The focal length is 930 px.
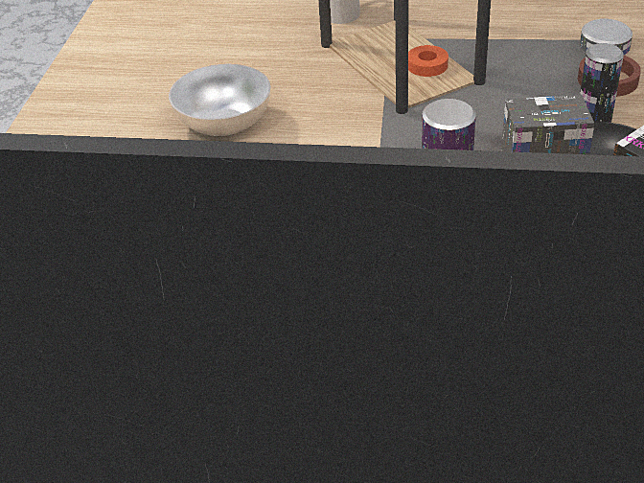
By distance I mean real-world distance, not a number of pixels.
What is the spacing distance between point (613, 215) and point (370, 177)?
0.567 feet

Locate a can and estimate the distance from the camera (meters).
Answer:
(606, 34), 1.564 meters

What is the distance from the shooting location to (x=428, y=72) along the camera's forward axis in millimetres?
1547

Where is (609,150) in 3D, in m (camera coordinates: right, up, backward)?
(0.425, 0.134, -1.371)

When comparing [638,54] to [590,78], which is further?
[638,54]

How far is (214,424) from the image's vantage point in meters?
0.877

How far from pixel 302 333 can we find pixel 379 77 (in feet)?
2.841

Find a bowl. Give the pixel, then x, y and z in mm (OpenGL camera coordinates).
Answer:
[220, 99], at (-164, 231, -1524)

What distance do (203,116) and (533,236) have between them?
0.918 m

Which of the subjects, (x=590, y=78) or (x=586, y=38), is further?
(x=586, y=38)

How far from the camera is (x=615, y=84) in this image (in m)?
1.354

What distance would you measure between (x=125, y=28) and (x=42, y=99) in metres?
0.251

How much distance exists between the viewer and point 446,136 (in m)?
1.271

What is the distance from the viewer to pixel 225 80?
1.523m

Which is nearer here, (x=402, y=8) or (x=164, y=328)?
(x=164, y=328)

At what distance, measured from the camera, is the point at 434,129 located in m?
1.272

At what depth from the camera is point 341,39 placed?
1.658 meters

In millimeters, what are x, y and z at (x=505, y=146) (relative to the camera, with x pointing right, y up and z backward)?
(238, 123, -1203)

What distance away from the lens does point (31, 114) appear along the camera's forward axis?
1.541 metres
